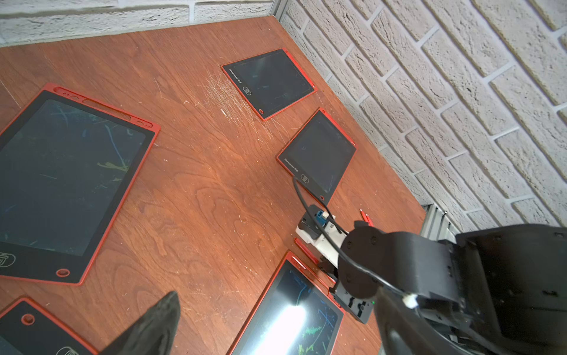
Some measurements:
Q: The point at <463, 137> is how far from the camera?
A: 46.7 centimetres.
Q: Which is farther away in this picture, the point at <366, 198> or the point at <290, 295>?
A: The point at <366, 198>.
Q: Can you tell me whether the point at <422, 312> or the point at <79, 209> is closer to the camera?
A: The point at <422, 312>.
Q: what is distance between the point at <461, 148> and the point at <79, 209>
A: 73.5 centimetres.
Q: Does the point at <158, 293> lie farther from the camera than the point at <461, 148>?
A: No.
